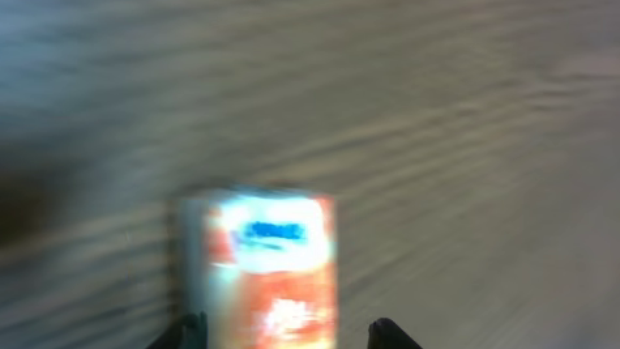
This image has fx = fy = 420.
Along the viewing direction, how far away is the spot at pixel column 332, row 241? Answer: 0.192 m
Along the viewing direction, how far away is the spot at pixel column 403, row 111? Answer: 0.218 m
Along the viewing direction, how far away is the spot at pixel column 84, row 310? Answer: 0.126 m
